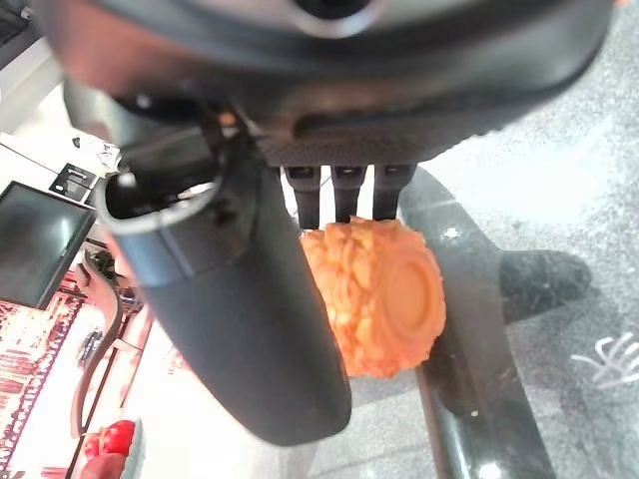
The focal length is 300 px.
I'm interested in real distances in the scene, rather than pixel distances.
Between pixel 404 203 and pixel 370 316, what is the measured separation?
141 millimetres

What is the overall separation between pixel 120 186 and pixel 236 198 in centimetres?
2.0

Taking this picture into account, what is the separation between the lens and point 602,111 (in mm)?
137

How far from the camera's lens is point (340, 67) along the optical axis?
4.4 centimetres

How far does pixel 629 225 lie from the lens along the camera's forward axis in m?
0.116

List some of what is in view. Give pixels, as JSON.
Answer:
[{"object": "pineapple", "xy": [380, 294]}]

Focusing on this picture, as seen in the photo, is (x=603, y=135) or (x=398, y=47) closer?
(x=398, y=47)

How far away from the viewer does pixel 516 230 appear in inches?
5.93

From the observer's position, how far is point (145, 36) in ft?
0.131

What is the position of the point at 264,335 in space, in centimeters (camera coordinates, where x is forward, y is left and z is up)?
(6.0, 1.1, -1.7)

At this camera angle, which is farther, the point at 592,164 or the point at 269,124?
the point at 592,164

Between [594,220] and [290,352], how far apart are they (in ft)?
0.463

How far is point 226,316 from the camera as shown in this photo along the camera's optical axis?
0.055m

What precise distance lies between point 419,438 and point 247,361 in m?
0.145

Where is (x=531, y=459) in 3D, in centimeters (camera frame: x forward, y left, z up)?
(11.9, -8.5, -8.4)

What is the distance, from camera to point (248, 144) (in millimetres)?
55

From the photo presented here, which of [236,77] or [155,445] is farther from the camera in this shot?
[155,445]

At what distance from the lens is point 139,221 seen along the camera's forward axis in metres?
0.046
